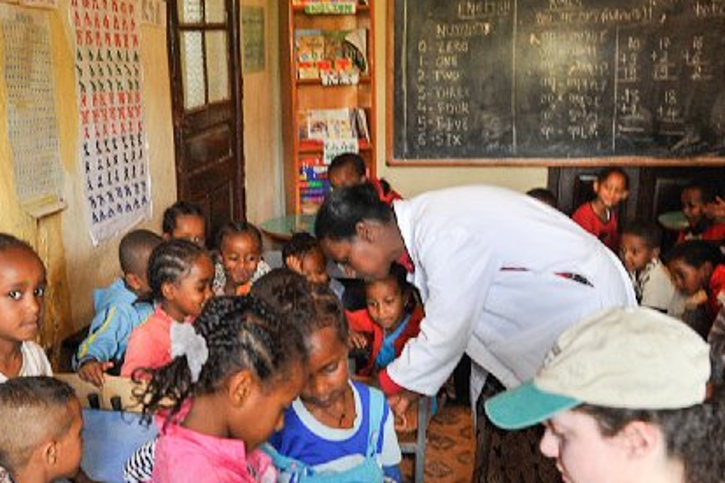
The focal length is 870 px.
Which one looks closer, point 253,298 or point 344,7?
point 253,298

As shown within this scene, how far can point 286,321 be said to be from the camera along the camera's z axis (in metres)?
1.62

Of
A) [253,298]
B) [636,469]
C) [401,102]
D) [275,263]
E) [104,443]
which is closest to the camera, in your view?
[636,469]

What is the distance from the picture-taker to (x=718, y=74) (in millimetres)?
5802

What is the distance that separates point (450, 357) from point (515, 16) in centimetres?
381

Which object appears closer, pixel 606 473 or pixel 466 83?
pixel 606 473

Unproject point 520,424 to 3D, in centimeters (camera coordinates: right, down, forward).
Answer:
(19, 23, 108)

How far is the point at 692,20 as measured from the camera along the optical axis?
5.75 m

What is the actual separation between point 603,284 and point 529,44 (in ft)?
12.0

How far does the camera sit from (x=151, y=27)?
12.9 ft

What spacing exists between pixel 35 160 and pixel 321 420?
60.5 inches

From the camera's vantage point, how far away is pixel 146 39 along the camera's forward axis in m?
3.87

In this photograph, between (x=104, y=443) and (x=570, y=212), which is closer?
(x=104, y=443)

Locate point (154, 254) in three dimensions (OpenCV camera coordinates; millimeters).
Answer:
(-680, 43, 2812)

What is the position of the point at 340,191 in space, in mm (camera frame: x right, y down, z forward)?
(-66, -140, 2522)

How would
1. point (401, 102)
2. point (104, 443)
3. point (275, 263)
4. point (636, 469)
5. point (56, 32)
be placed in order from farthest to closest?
point (401, 102), point (275, 263), point (56, 32), point (104, 443), point (636, 469)

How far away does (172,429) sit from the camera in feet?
4.88

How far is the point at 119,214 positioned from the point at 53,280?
1.98ft

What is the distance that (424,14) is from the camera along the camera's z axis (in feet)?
19.5

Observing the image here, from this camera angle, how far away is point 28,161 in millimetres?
2855

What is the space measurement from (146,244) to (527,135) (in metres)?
3.41

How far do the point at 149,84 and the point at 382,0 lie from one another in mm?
2504

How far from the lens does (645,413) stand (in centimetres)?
110
